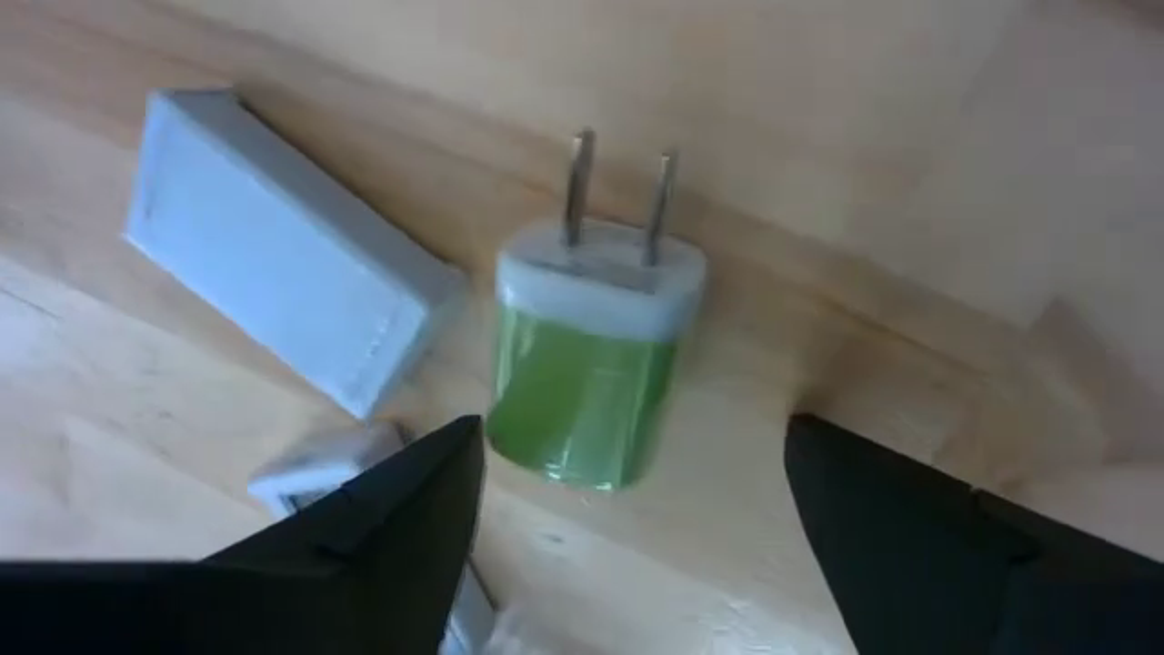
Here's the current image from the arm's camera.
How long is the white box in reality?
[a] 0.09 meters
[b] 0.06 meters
[b] 0.06 meters
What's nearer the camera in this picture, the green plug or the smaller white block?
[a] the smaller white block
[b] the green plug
[b] the green plug
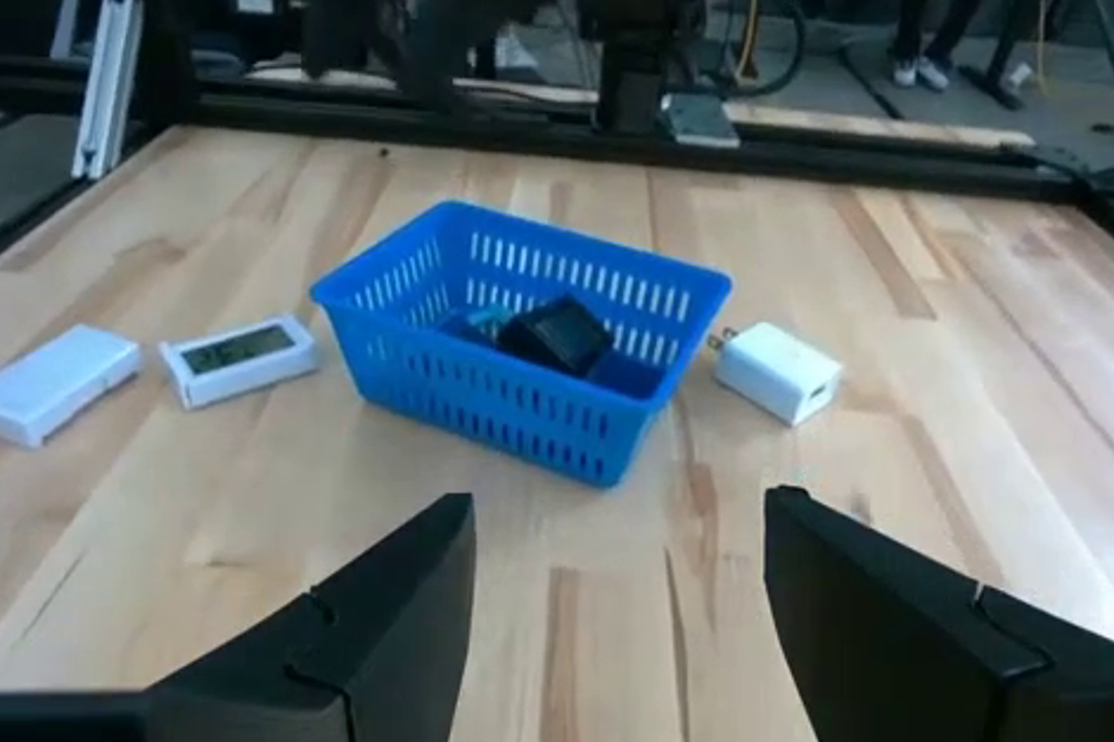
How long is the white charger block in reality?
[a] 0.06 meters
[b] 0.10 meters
[a] 0.06 meters
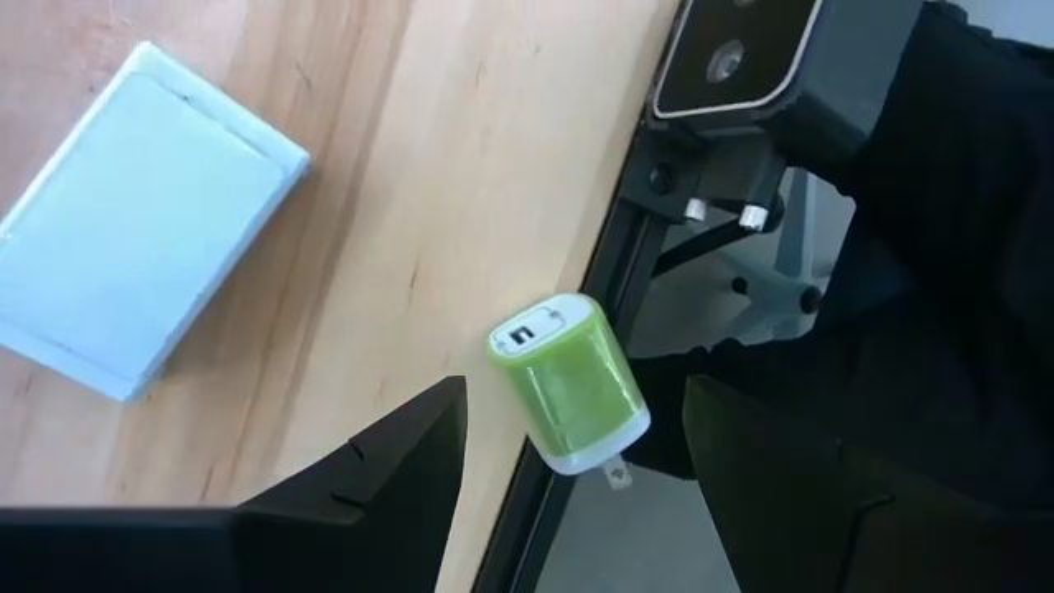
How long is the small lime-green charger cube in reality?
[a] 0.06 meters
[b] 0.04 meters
[b] 0.04 meters
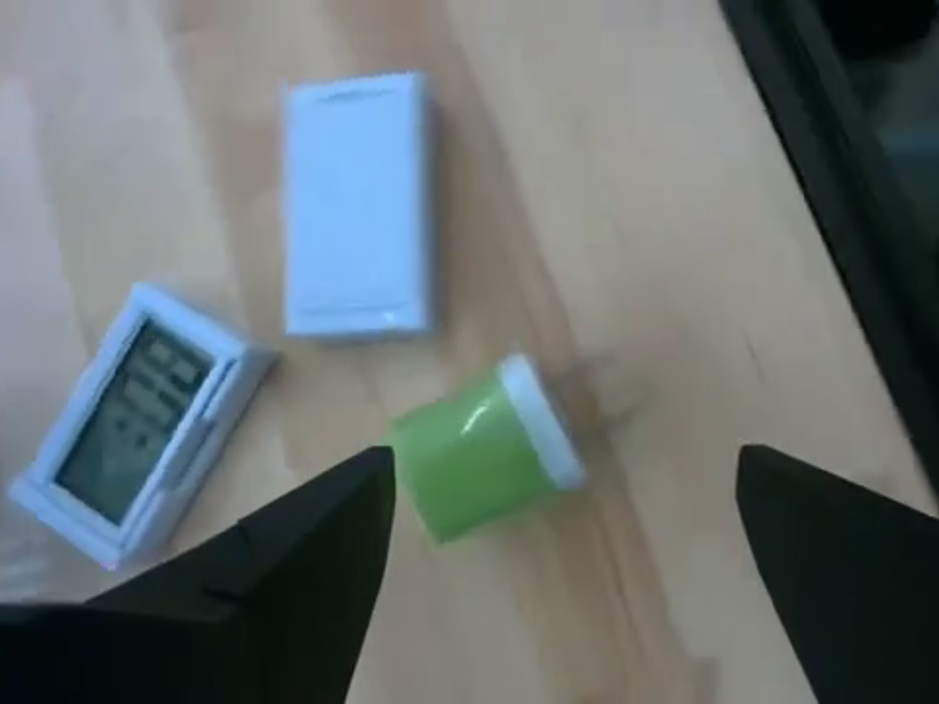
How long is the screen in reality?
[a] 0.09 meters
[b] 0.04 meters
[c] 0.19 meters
[b] 0.04 meters
